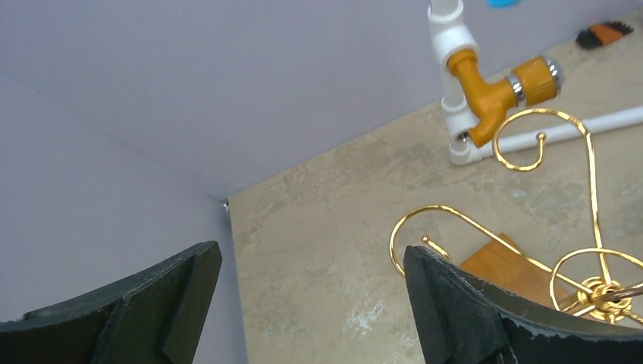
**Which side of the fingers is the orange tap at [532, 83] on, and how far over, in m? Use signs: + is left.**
-0.177

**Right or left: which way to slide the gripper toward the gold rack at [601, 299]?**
right

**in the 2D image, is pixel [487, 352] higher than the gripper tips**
no

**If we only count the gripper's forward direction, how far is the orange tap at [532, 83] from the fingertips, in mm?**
157

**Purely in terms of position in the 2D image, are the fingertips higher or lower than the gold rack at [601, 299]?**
higher

